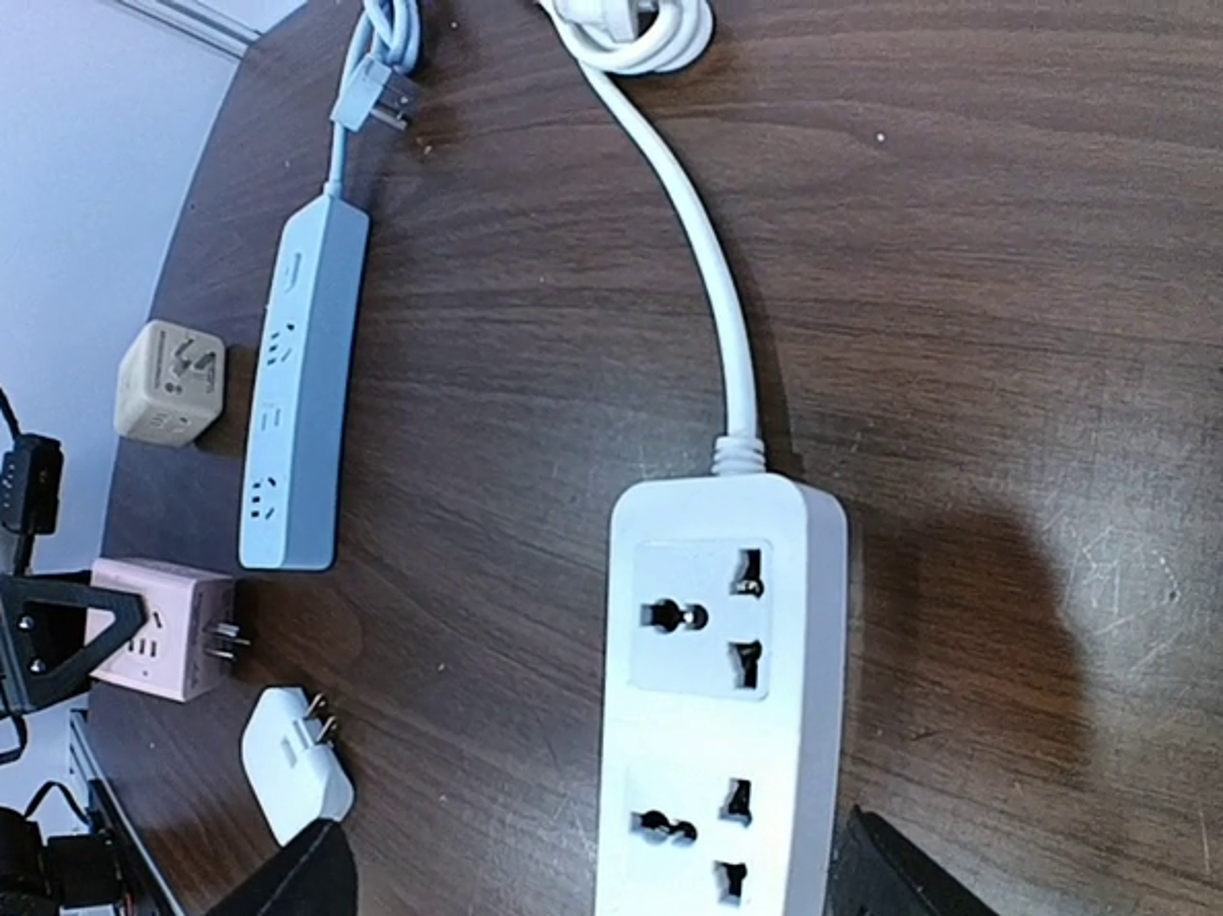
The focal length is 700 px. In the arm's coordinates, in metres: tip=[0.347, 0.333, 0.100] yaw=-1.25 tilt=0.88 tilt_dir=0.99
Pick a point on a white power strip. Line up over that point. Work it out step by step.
White power strip: at (717, 742)
Spot straight below the gripper: (747, 798)
Gap right in the image ≈ -0.007 m
Gap up in the image ≈ 0.012 m
Image right, in the arm's axes = (cos(yaw), sin(yaw)) = (cos(-1.25), sin(-1.25)) = (0.315, -0.949)
Image up, in the arm's axes = (-sin(yaw), cos(yaw)) = (0.949, 0.315)
Move = gap right × image right + gap up × image up = -0.007 × (0.315, -0.949) + 0.012 × (0.949, 0.315) = (0.009, 0.010) m
New position = tip + move = (0.347, 0.333) + (0.009, 0.010) = (0.356, 0.343) m
Distance to move = √(0.009² + 0.010²) = 0.013 m
Lined up before moving (within 0.02 m)? 0.013 < 0.02, so yes
